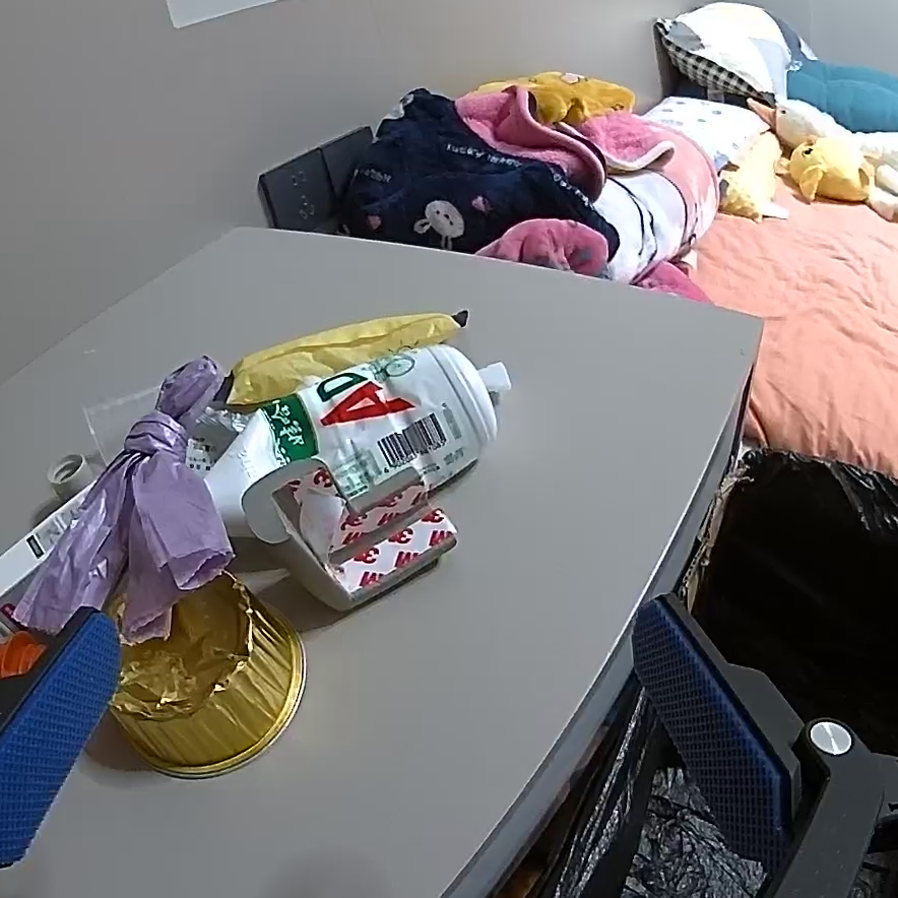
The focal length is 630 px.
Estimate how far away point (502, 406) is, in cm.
31.1
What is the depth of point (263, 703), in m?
0.198
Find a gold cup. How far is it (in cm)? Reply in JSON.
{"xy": [202, 696], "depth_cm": 18.5}
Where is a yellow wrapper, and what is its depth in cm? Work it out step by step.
Position in the image: (275, 370)
Edges: (233, 386), (447, 315)
Span in the image = √((447 - 233)² + (386 - 315)²) = 225 px
Actual span ≈ 12.9 cm
Distance = focal length · actual span / span in the image = 630 · 12.9 / 225 = 36.1 cm
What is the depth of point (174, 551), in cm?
18.9
